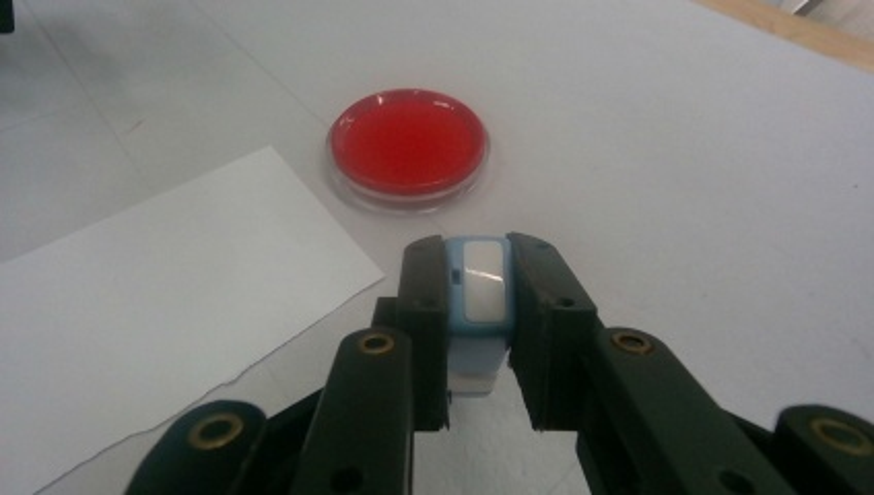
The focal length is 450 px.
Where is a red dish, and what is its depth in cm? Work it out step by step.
Location: (409, 147)
Edges: (330, 149), (487, 149)
Size in pixels = 487 − 330 = 157 px
Physical size ≈ 7.5 cm
Distance from the camera = focal length × physical size ÷ size in pixels = 450 × 7.5 ÷ 157 = 21.5 cm
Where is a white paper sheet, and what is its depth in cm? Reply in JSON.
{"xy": [155, 300], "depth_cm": 17.9}
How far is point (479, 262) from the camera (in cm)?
9.3
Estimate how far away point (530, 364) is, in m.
0.080
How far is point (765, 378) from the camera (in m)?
0.165
